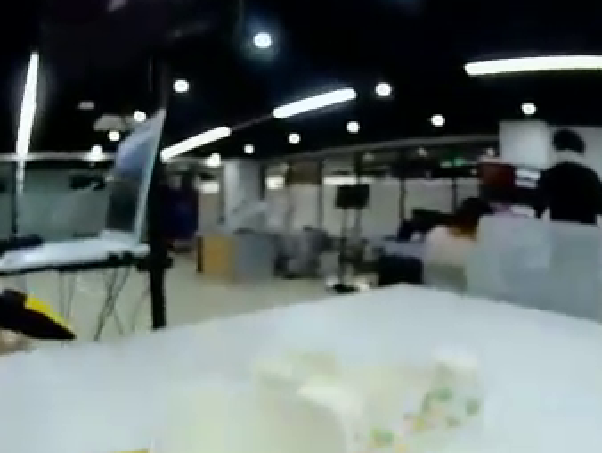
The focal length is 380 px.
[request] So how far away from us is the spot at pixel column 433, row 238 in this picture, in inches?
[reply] 85.9in
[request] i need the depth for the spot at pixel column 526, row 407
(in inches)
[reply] 14.4in
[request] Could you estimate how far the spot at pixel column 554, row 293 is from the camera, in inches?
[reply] 35.0in
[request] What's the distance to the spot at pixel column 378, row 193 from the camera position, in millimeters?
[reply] 5375mm
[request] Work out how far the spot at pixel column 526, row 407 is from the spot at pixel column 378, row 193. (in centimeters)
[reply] 512.6cm
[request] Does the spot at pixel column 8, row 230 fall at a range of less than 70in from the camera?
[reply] no
